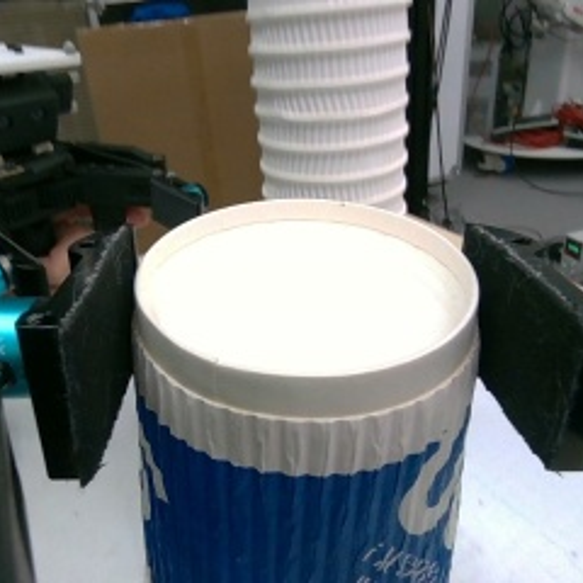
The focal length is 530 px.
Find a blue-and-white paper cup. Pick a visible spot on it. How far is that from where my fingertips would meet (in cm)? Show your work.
Where the fingertips would meet: pixel (299, 321), depth ≈ 11.2 cm
Blue-and-white paper cup: pixel (309, 297), depth ≈ 9.1 cm
Forward = object depth − fingertip depth = 9.1 − 11.2 = -2.1 cm
Right of the fingertips ≈ 0.0 cm
Down from the fingertips ≈ -0.5 cm
Total distance = √(forward² + right² + down²) = √((-2.1)² + 0.0² + (-0.5)²) = 2.2 cm
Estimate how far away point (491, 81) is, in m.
2.811
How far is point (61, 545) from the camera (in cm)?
31.0
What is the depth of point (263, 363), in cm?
7.6
